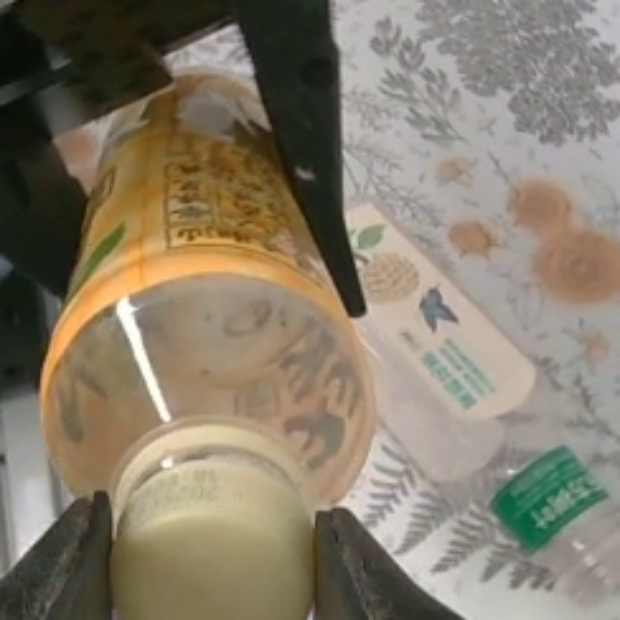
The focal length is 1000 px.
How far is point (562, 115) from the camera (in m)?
0.532
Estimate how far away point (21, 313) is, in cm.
53.1
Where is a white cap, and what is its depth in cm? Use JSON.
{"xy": [214, 527], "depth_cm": 13.7}
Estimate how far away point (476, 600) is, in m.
0.422
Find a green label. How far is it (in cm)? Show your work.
Pixel: (555, 489)
Edges: (508, 528), (586, 467)
Size in the image = sqrt((586 - 508)**2 + (528 - 467)**2) = 99 px
Physical size ~ 3.9 cm
Depth = focal length * physical size / size in the image = 1000 * 3.9 / 99 = 39.4 cm
